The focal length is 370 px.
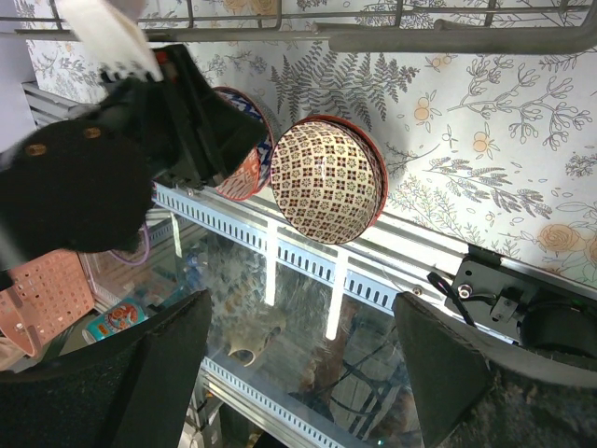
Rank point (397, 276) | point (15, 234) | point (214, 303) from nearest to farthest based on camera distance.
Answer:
1. point (15, 234)
2. point (397, 276)
3. point (214, 303)

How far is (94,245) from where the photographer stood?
0.520ft

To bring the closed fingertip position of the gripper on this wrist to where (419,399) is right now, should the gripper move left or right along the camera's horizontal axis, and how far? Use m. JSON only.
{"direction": "right", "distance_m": 0.038}

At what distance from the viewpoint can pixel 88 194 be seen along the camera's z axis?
0.511 ft

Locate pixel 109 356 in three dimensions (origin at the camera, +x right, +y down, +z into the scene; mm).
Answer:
(-39, 26, 73)

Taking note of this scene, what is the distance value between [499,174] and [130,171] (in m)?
0.29

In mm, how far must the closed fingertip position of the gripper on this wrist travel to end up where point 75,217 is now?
98

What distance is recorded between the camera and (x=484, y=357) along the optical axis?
2.86 inches

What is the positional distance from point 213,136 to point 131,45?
82mm

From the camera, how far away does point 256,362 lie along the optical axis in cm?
66.5

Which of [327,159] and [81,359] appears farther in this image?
[327,159]

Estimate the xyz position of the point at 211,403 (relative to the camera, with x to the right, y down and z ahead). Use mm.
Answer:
(-225, 434, 899)

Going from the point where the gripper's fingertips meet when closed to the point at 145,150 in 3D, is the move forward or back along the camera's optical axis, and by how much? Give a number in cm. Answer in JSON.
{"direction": "forward", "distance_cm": 8.5}

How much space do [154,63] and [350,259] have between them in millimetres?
303

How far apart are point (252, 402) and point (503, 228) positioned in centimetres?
61.2

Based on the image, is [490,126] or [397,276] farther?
[397,276]

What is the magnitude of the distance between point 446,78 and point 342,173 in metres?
0.12

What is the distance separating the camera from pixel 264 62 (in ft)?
1.29

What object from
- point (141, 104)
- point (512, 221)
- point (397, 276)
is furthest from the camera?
point (397, 276)

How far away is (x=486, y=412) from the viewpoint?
7.2 cm

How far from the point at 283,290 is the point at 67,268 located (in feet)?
2.10

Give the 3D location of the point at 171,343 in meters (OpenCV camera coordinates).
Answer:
(-0.038, 0.033, 0.104)

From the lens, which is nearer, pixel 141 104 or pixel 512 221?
pixel 141 104

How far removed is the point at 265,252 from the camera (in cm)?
52.3

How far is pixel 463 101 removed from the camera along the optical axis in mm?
309

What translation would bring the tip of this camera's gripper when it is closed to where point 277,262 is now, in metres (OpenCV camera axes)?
(-0.034, 0.030, 0.370)

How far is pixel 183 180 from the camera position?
28.0 cm
